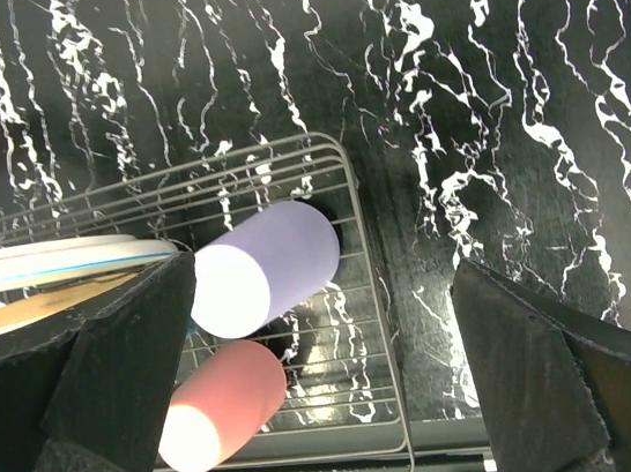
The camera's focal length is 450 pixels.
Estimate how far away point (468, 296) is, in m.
0.133
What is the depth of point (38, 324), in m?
0.092
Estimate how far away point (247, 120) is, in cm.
42.7
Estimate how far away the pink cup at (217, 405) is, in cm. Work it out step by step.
Physical size ≈ 6.7 cm
Opposite edges: (189, 377), (250, 439)
Apparent size = √((250 − 189)² + (439 − 377)²) = 87 px
Depth = focal length × physical size ÷ apparent size = 450 × 6.7 ÷ 87 = 34.7 cm
